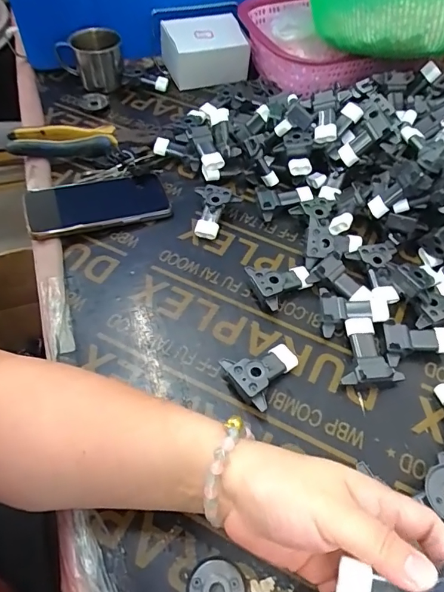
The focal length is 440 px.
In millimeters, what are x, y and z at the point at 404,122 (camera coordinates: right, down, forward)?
(212, -201, 505)

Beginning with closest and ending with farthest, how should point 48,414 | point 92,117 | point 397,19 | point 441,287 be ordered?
point 48,414 < point 441,287 < point 397,19 < point 92,117

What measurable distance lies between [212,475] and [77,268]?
0.296 metres

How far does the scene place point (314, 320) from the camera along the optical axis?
44.9cm

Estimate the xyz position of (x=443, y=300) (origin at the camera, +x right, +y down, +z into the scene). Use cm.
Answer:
(22.4, 0.5, 44.2)

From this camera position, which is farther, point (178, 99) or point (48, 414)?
point (178, 99)

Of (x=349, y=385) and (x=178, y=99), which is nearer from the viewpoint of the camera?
(x=349, y=385)

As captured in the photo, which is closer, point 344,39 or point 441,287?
point 441,287

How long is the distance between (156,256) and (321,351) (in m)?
0.207

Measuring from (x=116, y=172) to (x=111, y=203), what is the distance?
0.125 feet

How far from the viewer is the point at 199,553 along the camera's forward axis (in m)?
0.324

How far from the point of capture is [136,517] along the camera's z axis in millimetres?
336

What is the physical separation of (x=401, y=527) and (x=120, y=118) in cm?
58.8

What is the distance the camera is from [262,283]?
1.444 feet

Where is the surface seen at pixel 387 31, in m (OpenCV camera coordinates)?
(0.199, -0.318, 0.524)

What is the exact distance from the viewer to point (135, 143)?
22.80 inches

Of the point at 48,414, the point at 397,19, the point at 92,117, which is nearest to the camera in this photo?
the point at 48,414

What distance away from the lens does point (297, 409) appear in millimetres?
394

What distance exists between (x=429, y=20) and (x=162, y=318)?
451 millimetres

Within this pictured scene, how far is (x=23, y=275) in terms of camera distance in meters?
0.738

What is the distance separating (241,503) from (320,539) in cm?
4.6

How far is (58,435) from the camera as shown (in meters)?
0.295

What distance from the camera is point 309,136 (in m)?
0.521
